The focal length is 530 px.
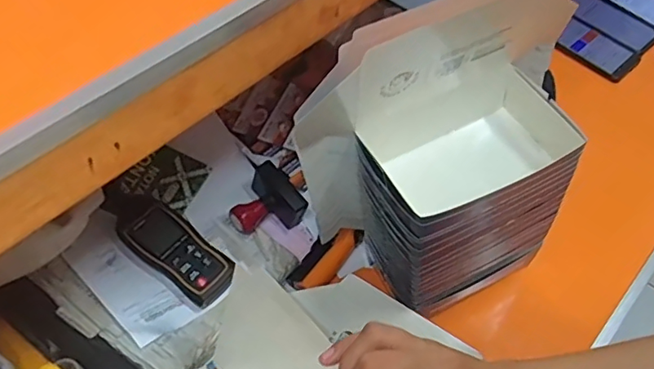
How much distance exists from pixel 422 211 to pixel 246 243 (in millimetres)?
212

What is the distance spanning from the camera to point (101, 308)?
22.62 inches

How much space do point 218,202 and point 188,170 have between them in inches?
2.10

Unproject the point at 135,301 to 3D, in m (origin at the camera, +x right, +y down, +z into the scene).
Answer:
(-0.196, 0.123, 0.585)

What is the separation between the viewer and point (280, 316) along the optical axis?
58.8cm

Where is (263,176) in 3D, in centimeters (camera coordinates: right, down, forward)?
(-7.5, -0.9, 67.1)

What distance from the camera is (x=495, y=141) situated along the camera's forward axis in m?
0.530

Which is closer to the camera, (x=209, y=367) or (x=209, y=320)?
(x=209, y=367)

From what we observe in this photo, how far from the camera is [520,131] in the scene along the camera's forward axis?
53.1 cm

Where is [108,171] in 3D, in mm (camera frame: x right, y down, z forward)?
(-144, -8, 382)

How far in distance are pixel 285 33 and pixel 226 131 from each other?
31.8cm

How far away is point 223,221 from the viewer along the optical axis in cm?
65.0

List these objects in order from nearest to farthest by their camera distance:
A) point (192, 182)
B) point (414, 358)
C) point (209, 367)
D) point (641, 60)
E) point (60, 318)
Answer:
point (414, 358) < point (209, 367) < point (60, 318) < point (192, 182) < point (641, 60)

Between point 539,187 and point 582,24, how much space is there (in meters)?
0.532

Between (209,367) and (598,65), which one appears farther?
(598,65)

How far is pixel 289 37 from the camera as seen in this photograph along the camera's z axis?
0.435m

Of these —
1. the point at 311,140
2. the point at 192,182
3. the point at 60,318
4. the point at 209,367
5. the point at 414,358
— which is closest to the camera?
the point at 414,358

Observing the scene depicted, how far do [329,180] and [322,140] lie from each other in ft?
0.206

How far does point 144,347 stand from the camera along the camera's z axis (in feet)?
1.821

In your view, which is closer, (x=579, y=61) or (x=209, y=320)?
(x=209, y=320)

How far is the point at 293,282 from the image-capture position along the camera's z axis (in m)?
0.621

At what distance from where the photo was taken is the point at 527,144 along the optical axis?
52.5 cm

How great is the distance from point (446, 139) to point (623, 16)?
0.568m
